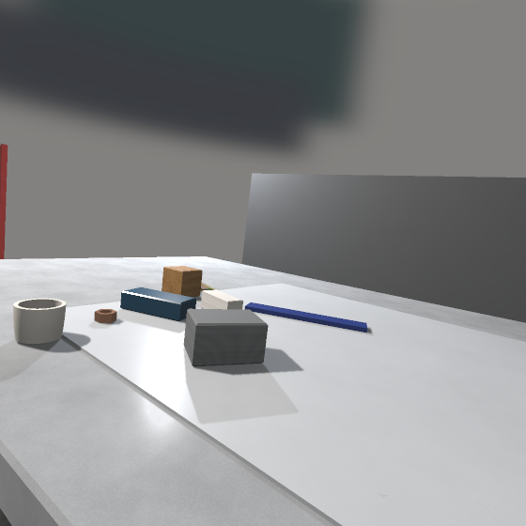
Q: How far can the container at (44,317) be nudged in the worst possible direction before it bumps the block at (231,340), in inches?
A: about 3.6 inches
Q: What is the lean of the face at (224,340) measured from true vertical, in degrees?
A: about 0 degrees
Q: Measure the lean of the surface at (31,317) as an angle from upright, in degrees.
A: about 2 degrees
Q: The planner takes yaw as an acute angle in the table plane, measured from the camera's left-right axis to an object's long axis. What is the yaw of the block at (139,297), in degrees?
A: about 18 degrees
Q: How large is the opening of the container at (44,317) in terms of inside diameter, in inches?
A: about 1.1 inches
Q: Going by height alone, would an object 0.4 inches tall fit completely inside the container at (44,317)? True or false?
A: true
